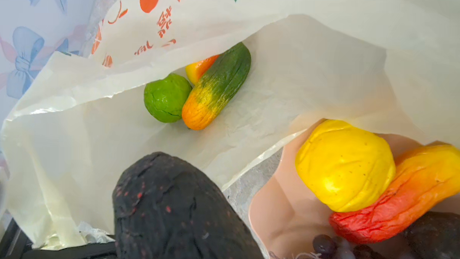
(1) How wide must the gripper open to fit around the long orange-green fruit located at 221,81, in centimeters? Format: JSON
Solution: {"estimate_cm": 5}
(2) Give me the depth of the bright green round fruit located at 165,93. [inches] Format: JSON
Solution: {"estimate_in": 14}
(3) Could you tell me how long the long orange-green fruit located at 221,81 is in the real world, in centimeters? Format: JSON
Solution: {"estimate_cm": 13}
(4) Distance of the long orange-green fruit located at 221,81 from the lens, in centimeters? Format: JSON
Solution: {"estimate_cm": 34}
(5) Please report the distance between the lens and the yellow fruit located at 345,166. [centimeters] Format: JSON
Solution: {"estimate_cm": 20}
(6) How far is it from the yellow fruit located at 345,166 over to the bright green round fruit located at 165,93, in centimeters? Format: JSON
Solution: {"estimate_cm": 25}
